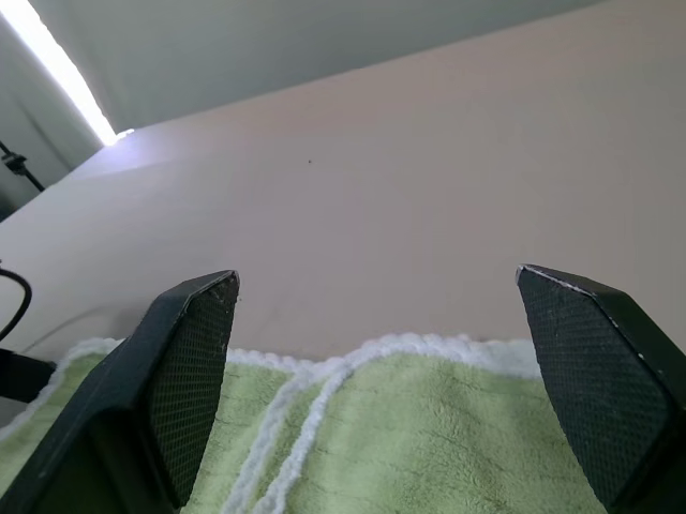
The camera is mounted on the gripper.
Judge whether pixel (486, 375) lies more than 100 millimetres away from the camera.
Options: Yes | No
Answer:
Yes
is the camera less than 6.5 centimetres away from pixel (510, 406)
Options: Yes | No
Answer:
No
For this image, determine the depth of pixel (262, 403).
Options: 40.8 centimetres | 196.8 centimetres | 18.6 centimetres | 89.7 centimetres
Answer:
18.6 centimetres
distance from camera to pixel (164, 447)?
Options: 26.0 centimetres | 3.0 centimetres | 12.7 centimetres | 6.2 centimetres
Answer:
6.2 centimetres
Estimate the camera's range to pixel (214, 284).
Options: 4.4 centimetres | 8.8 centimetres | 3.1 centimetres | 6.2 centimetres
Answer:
8.8 centimetres
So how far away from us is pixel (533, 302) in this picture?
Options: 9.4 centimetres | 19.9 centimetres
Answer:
9.4 centimetres
